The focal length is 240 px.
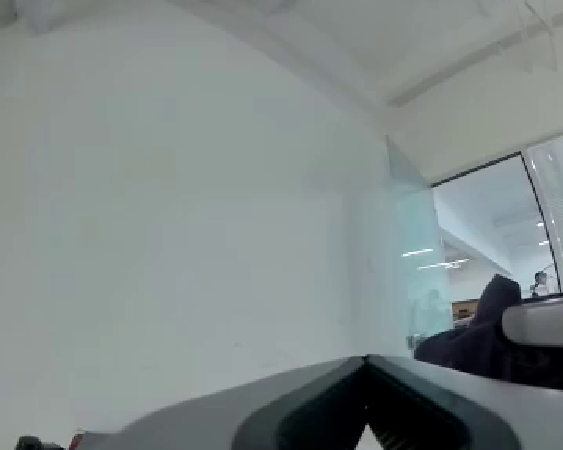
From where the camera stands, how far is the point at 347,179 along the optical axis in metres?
1.366

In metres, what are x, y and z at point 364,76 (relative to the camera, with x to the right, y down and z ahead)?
(0.732, -1.502, 2.059)

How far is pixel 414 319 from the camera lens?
1321mm

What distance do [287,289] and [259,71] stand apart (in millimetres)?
1154

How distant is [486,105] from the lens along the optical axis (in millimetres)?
1513

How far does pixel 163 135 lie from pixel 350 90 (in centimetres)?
157.7

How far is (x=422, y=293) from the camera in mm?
1454

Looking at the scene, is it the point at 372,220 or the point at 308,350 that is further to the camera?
the point at 372,220

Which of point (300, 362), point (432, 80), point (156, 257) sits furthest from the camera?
point (432, 80)

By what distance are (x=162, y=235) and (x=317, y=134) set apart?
3.225ft

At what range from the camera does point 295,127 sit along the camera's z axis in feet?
4.130

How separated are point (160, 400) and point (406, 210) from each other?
181.2 centimetres

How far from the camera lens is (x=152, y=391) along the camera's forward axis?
61.6 centimetres

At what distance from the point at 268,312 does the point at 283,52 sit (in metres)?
1.544

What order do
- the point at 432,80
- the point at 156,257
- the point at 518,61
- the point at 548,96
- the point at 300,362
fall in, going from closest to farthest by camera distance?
1. the point at 156,257
2. the point at 300,362
3. the point at 548,96
4. the point at 518,61
5. the point at 432,80

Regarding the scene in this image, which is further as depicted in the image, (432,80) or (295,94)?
(432,80)

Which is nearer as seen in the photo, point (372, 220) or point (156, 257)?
point (156, 257)

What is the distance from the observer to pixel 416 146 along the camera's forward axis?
211.1 centimetres

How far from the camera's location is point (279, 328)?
88.4 centimetres

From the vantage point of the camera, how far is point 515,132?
130.3 cm

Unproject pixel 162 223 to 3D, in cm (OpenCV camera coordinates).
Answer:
(-39.7, -0.9, 79.8)

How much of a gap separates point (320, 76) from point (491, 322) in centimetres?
189.3

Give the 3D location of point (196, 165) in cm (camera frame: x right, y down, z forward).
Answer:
(-32.3, -22.4, 91.6)
